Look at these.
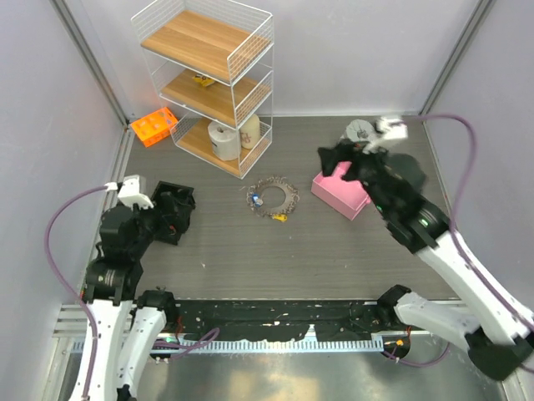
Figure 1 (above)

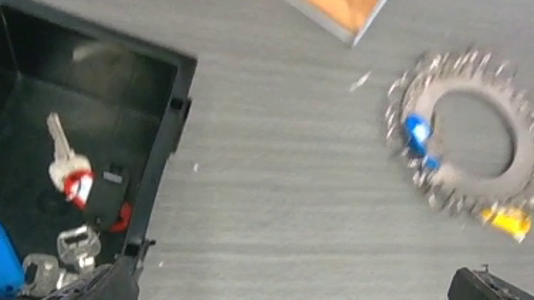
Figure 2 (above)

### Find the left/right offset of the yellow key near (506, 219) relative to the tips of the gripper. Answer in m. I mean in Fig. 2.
0.170 m to the right.

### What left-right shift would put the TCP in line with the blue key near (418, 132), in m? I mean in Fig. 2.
0.094 m to the right, roughly.

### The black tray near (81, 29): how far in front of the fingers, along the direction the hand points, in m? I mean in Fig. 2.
About 0.199 m, forward only.

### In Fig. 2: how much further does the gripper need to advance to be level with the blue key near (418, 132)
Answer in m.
0.258 m forward.

